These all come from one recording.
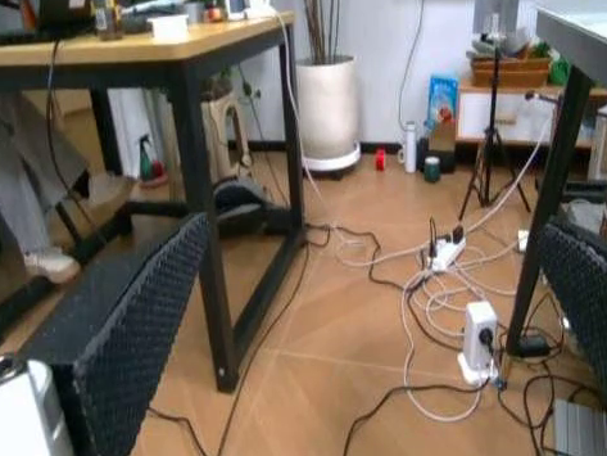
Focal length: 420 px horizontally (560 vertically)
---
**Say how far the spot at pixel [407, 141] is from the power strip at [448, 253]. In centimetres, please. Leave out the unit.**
83

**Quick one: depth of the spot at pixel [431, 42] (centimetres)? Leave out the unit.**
236

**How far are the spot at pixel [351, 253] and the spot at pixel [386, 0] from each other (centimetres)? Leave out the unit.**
129

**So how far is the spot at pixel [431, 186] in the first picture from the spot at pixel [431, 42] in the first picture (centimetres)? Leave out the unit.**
68

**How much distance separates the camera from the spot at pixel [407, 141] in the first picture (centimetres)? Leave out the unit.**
232

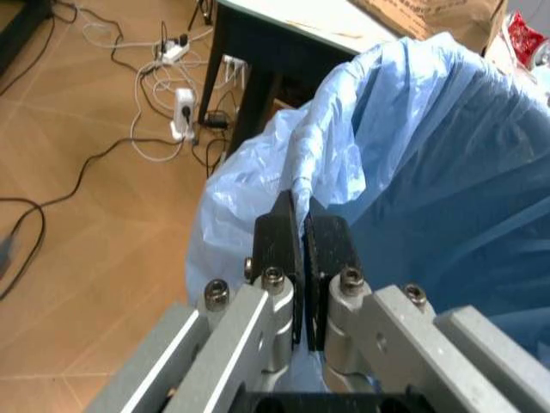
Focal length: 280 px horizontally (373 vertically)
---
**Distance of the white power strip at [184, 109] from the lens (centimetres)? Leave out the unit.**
118

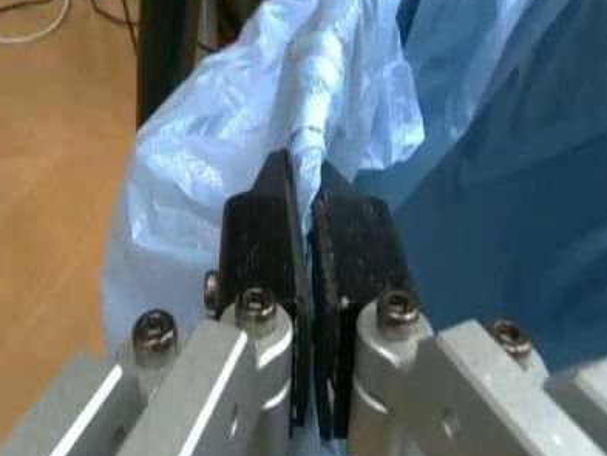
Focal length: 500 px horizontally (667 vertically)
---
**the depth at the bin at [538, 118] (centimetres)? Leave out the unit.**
20

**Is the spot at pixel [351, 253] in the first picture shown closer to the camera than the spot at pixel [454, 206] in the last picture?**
no

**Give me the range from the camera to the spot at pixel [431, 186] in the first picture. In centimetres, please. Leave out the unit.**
217

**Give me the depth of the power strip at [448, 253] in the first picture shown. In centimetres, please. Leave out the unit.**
162

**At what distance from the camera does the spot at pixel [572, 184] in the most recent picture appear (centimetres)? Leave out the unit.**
21

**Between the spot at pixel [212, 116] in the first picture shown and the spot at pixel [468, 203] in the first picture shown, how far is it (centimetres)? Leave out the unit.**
128

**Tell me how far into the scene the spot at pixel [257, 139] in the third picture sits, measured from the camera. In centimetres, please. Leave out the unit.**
14

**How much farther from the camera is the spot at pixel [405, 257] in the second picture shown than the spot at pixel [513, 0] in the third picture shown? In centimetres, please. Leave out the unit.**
7

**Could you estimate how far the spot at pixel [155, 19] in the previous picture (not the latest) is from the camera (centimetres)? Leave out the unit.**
173

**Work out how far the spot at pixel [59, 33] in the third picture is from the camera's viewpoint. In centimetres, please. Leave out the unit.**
95

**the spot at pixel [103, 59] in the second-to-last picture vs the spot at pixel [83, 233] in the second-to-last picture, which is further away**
spot at pixel [103, 59] in the second-to-last picture

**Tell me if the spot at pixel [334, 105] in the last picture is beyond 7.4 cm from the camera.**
yes

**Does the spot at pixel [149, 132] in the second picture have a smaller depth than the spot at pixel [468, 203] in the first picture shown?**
yes

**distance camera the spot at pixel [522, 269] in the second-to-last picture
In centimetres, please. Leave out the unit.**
19

